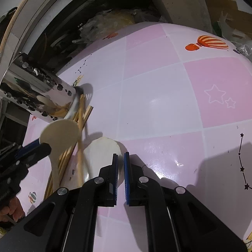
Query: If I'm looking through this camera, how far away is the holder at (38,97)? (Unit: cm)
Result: 16.0 centimeters
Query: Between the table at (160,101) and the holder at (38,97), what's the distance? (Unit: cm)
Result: 19.4 centimeters
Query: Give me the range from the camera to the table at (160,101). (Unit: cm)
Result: 13.6 centimeters
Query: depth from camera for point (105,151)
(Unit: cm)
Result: 14.2 centimeters
